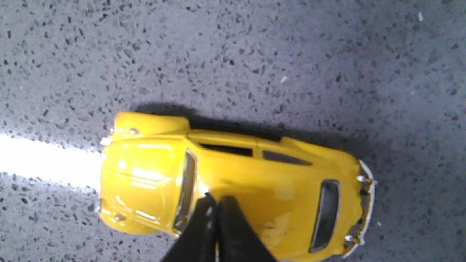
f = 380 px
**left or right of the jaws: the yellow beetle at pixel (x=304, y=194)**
right

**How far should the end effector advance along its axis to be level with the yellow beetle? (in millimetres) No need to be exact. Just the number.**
14

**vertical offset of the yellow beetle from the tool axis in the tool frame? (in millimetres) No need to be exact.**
up: 2

